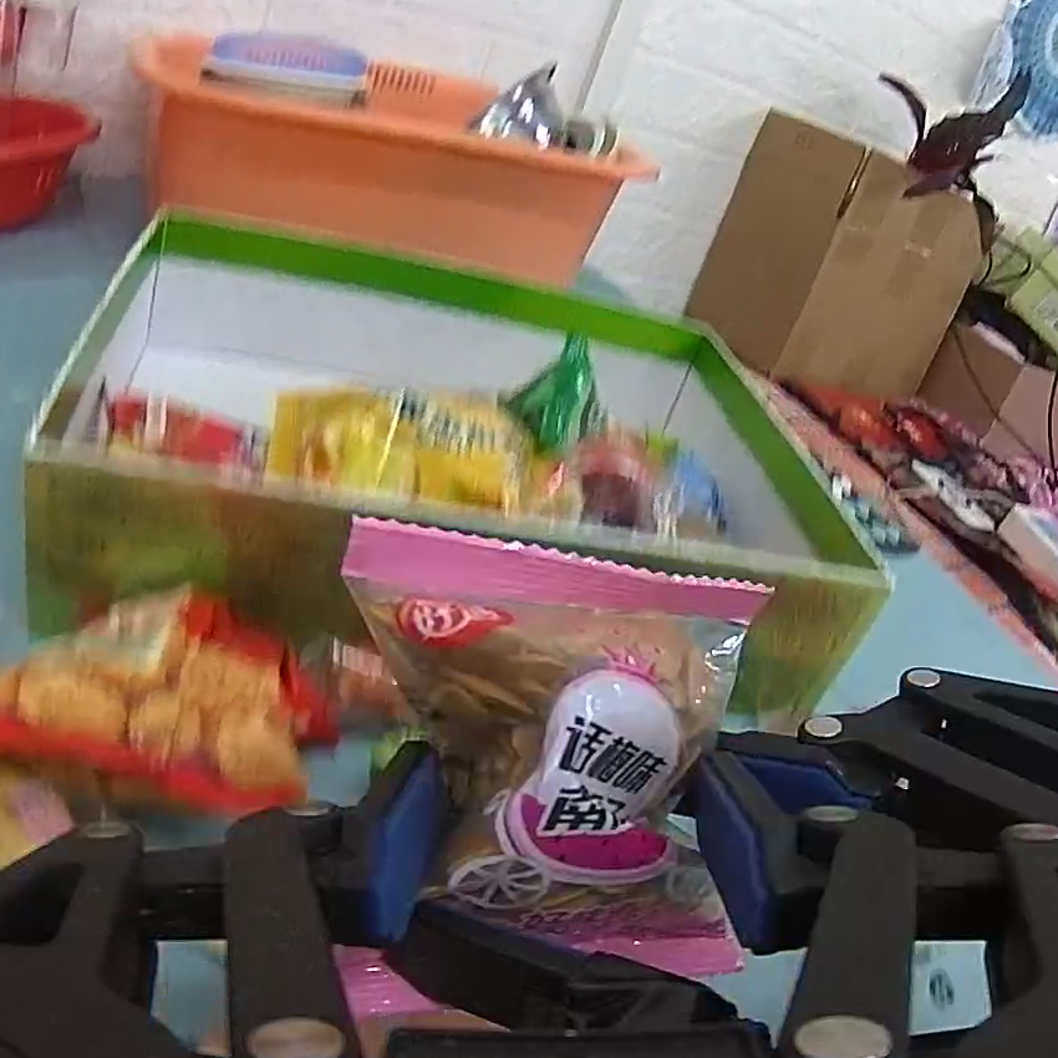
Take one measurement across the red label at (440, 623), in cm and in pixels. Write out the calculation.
Actual size ≈ 1.4 cm
Edges: (397, 618), (494, 630)
Size in the image = sqrt((494 - 397)^2 + (630 - 618)^2) = 98 px
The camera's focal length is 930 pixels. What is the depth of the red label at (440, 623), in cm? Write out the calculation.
Depth = focal length * actual size / size in the image = 930 * 1.4 / 98 = 13.3 cm
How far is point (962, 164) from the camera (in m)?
0.795
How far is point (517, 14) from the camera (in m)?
0.669
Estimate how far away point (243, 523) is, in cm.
23.5
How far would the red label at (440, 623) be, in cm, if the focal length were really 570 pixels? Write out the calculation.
Depth = focal length * actual size / size in the image = 570 * 1.4 / 98 = 8.1 cm
